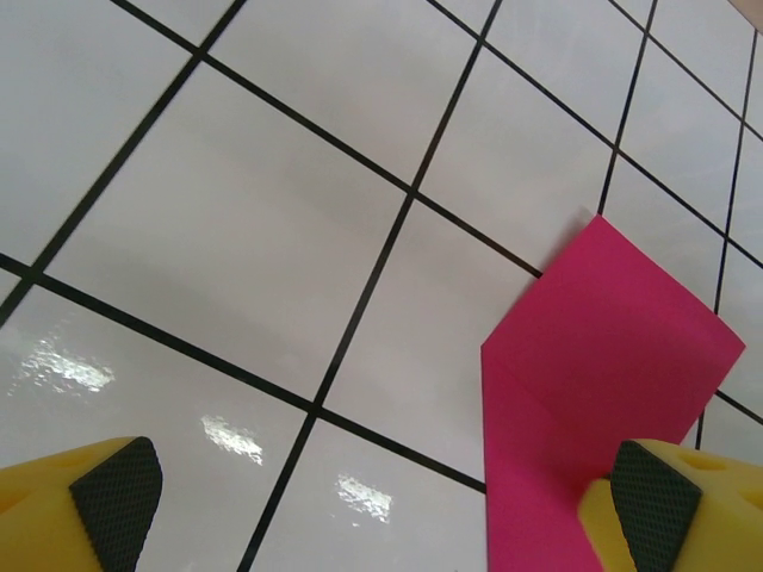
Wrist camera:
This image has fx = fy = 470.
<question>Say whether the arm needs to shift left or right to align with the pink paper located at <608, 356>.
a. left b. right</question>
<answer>b</answer>
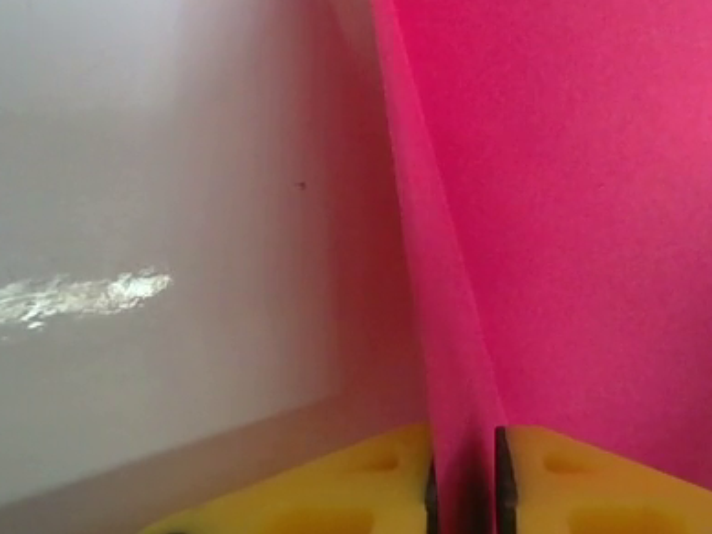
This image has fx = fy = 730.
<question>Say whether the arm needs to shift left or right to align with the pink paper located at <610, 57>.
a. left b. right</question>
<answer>b</answer>
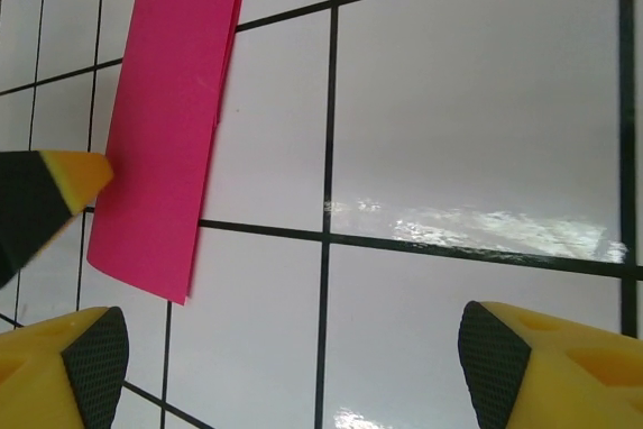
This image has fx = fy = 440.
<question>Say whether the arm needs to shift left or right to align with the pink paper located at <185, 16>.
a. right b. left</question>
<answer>b</answer>
